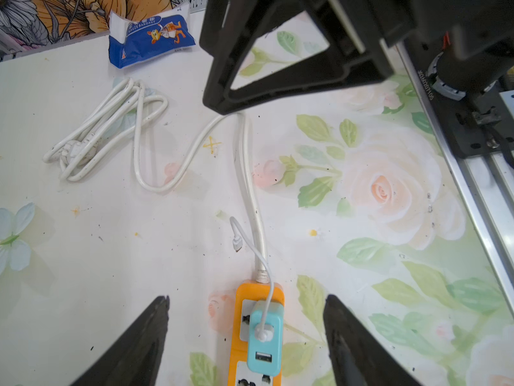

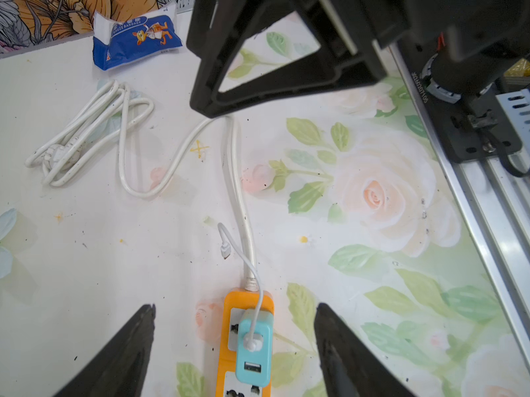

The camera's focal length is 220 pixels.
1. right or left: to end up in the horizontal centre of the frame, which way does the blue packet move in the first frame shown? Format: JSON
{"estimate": "right"}
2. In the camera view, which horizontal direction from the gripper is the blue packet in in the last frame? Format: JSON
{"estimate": "left"}
